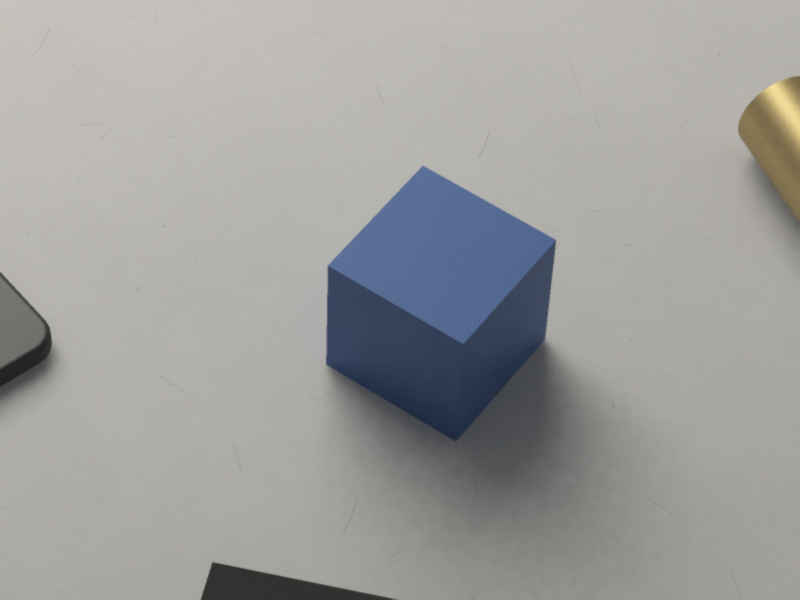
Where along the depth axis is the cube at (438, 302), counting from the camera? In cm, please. 92.1 cm.
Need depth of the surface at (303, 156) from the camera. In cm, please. 102.6 cm.
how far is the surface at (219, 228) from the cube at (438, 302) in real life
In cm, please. 11.4 cm.
